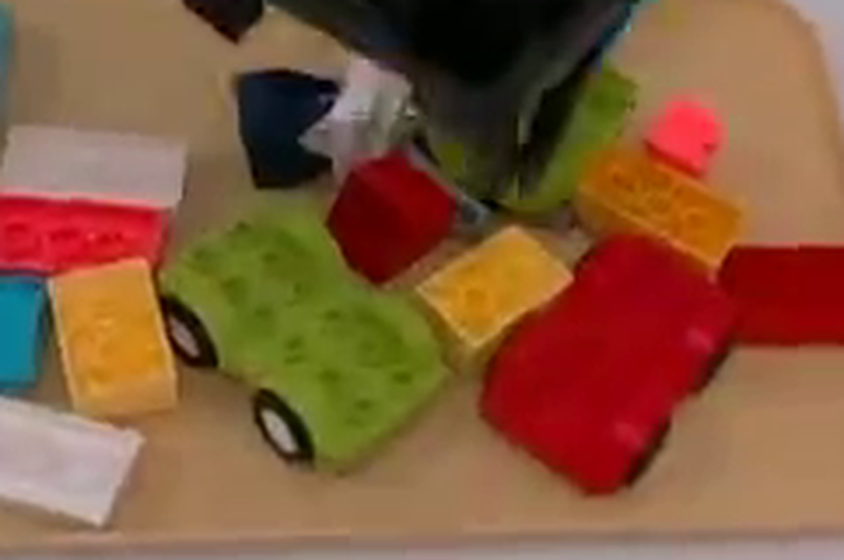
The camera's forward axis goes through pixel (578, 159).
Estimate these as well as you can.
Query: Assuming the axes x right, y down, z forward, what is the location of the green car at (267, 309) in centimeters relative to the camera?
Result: (-10.4, 5.0, 46.2)
